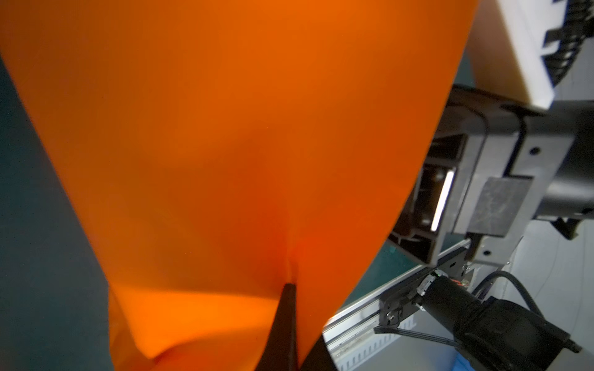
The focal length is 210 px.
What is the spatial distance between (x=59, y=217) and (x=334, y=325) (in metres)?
0.313

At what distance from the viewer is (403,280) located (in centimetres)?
33.2

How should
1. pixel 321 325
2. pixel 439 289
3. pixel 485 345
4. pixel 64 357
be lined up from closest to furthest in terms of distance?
1. pixel 321 325
2. pixel 64 357
3. pixel 485 345
4. pixel 439 289

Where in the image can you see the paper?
(225, 144)

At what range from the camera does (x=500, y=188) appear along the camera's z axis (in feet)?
0.265

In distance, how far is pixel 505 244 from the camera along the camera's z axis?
0.288ft

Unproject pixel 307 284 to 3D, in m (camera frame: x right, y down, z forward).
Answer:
(0.005, 0.040, 0.084)

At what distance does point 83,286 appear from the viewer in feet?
0.520

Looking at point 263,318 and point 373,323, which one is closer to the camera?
point 263,318

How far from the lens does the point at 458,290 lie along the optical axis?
0.319 meters

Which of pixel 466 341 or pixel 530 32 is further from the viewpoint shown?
pixel 466 341

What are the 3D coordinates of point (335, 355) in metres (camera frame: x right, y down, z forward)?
(0.059, 0.242, 0.305)

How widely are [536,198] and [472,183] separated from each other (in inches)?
1.07

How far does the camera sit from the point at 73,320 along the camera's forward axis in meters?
0.162

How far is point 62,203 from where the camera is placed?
141mm

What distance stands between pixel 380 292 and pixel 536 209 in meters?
0.277

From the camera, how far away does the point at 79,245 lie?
15.1 centimetres
